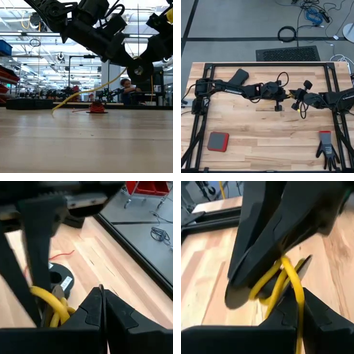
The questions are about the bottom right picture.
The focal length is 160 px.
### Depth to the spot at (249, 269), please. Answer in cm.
9.6 centimeters

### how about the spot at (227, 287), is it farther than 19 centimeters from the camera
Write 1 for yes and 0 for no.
0

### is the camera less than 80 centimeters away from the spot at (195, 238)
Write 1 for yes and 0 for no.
1

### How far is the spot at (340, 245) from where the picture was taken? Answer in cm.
29.4 centimeters

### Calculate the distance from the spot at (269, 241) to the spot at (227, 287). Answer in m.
0.040 meters

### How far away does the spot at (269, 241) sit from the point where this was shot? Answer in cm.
9.2 centimeters

